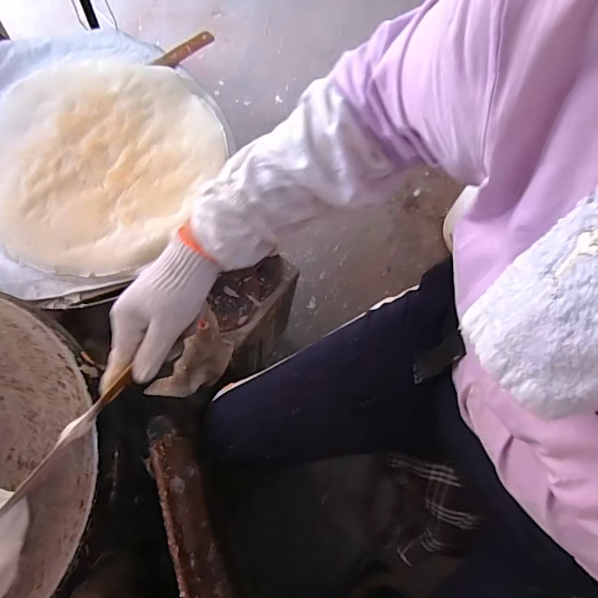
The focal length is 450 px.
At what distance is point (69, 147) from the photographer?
71.1cm

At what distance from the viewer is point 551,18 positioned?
7.62 inches

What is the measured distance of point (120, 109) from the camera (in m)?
0.76

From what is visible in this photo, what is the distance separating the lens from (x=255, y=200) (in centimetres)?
39.3

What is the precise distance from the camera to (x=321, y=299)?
3.947 feet

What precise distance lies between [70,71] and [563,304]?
2.718ft

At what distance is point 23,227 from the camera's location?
66.7 cm

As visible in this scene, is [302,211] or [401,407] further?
[401,407]

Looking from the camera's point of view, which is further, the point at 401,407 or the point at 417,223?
the point at 417,223

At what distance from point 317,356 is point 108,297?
0.33 meters

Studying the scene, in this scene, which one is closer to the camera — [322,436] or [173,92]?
[322,436]

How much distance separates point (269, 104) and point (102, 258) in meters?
0.95

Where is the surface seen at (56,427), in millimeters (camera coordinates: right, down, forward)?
(-239, 127, 426)

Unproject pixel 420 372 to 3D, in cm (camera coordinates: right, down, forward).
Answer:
(12.4, 7.8, 47.2)

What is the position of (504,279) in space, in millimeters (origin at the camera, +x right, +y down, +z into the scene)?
(108, -9, 250)

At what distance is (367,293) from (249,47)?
2.817 feet

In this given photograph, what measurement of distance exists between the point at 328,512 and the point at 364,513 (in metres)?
0.09

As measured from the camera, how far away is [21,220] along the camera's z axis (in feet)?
2.20

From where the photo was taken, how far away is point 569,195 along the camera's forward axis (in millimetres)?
225

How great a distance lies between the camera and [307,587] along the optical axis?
0.94 meters

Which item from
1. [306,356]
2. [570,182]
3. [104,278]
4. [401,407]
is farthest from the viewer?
[104,278]

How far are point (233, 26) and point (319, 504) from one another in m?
1.42

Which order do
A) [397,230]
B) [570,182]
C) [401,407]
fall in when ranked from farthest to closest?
[397,230] > [401,407] > [570,182]
